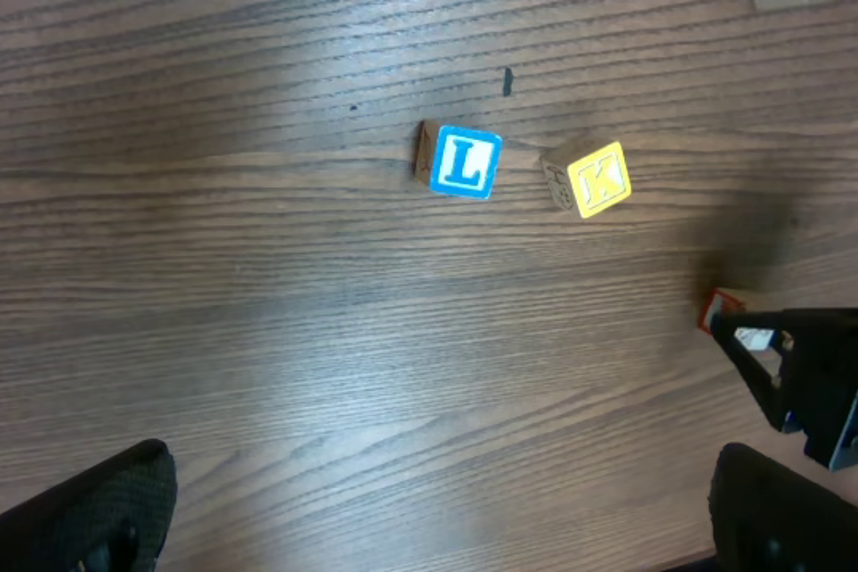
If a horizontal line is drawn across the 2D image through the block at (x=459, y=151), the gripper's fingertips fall below it.
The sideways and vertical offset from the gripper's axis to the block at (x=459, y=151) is 1.1 cm right and 2.5 cm up.
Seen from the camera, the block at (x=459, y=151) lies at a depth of 23.2 cm.
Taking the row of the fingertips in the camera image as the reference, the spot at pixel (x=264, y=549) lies below it.
